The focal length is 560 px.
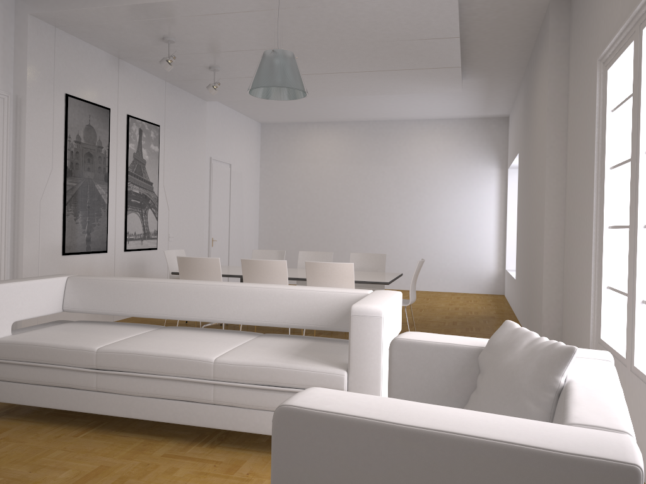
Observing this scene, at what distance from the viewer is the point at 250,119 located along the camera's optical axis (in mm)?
11723

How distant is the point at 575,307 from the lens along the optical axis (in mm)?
4729

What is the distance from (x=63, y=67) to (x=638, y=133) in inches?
221

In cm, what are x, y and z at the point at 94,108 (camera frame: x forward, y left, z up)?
(659, 269, 144)

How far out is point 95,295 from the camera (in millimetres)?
4001

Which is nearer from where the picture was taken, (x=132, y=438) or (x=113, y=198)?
(x=132, y=438)

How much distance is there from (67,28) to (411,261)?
25.1ft

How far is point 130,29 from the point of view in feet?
19.6

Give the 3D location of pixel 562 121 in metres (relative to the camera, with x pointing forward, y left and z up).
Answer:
(5.38, -2.30, 1.04)

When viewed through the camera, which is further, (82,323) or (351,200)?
(351,200)

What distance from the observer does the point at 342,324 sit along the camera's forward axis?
11.6ft

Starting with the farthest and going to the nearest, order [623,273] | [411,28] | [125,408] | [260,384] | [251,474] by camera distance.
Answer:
[411,28] → [623,273] → [125,408] → [260,384] → [251,474]

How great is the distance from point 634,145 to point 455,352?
191 cm

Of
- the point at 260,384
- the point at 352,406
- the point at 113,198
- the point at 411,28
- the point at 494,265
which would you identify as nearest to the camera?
the point at 352,406

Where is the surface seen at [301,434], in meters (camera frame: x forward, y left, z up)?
(1.29, 0.05, -0.47)

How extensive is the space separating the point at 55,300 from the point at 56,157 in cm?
259

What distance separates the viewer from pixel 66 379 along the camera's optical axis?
3325 mm

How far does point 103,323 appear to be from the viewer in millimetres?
4031

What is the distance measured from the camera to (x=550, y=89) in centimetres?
540

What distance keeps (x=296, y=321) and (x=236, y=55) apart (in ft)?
14.1

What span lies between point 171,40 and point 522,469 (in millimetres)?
6095

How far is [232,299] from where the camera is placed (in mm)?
3739

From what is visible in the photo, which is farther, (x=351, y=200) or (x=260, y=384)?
(x=351, y=200)
